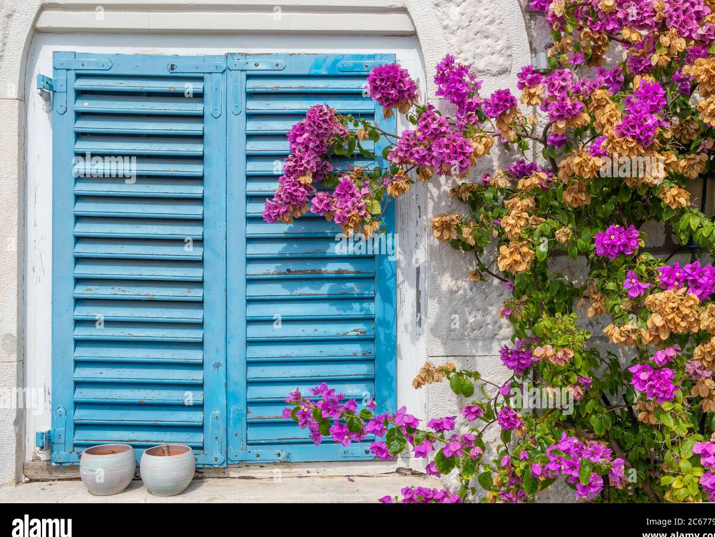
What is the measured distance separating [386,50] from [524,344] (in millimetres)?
1528

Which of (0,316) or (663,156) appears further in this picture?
(0,316)

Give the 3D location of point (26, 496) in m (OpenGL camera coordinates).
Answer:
(-1.45, -1.00, -2.68)

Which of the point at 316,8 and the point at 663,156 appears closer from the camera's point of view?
the point at 663,156

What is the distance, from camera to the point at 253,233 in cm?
285

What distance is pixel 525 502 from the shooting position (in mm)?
2489

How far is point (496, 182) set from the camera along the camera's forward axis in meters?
2.62

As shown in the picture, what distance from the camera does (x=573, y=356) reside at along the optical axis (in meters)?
2.29

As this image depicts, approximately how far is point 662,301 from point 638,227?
65 centimetres

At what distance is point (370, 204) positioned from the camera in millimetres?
2597

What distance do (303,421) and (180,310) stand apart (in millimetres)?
924

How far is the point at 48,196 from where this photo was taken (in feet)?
9.45

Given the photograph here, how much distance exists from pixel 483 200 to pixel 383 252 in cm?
52

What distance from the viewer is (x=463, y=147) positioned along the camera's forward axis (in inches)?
96.5

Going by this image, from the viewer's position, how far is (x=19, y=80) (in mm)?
2814

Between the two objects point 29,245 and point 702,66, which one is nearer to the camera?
point 702,66

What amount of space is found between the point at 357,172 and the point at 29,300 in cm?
165

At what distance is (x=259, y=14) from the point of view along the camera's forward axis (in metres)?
2.86

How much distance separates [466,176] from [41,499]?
2335 mm

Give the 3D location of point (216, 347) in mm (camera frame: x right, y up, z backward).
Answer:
(-660, -370, -2844)

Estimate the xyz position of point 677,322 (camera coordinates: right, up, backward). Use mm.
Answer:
(1055, -177, -1982)
